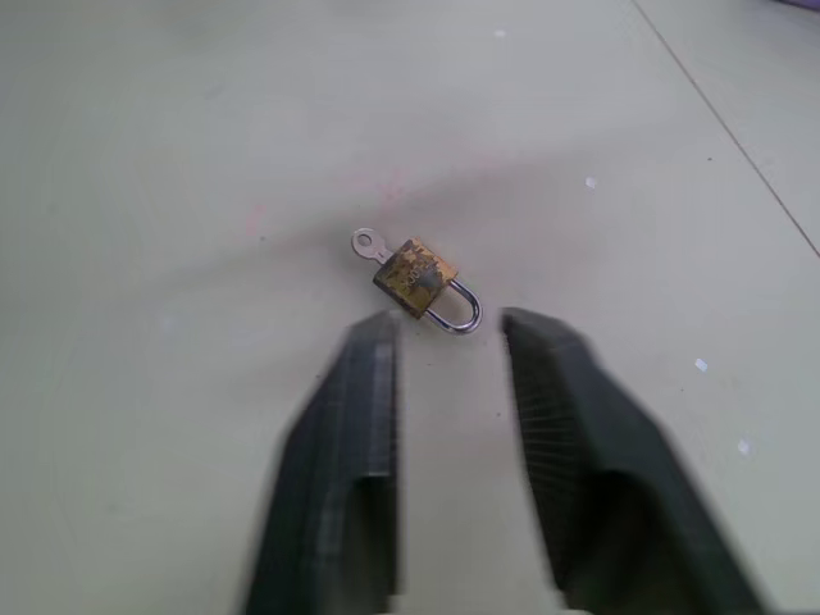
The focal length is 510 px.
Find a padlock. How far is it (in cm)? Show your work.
Pixel: (414, 276)
Opposite edges: (398, 301), (435, 255)
Size in pixels = √((435 - 398)² + (301 - 255)²) = 59 px
Physical size ≈ 2.2 cm
Distance = focal length · physical size / size in pixels = 510 · 2.2 / 59 = 19.0 cm
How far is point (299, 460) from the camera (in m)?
0.06
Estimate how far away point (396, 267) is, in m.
0.18
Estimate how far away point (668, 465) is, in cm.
6.1
